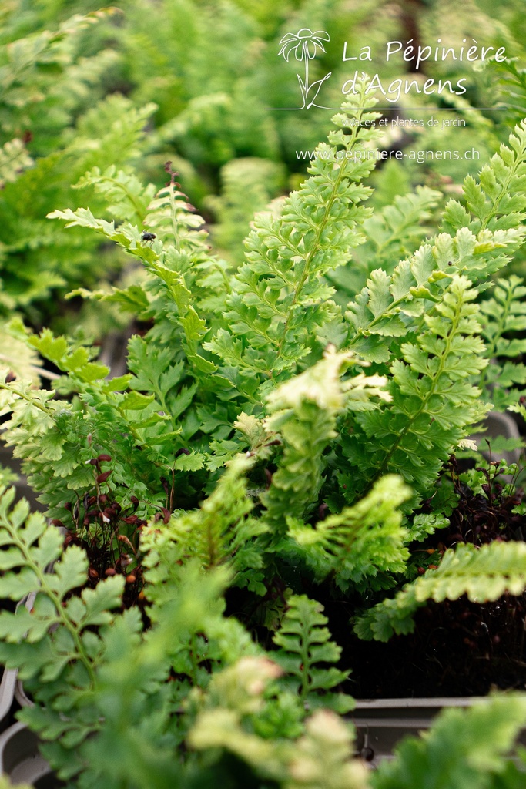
Q: 0.8 m: is the spot at pixel (285, 305) farther than that from the camera? Return a boolean.
A: False
Q: What's the length of the vector from the fern stem @ (319, 235) to the spot at pixel (378, 324) in m? Roughly is fine.
A: Around 0.05 m.
Q: What's the depth of the fern stem @ (319, 235) in this frame in m? Roughly is fine.
A: Around 0.36 m.
Q: Say how far the spot at pixel (420, 403) is from the spot at pixel (373, 326). Measure in m. Roughly is fine.
A: Around 0.04 m.
Q: Estimate the camera's range to the spot at pixel (420, 403). Measure in m. Roughly is fine.
A: Around 0.34 m.
Q: Does the spot at pixel (378, 324) fall at a range of less than 0.8 m from the camera? Return a boolean.
A: True
Q: What is the distance between the camera and the spot at pixel (373, 326) in m? Roughly is fine.
A: Around 0.36 m.
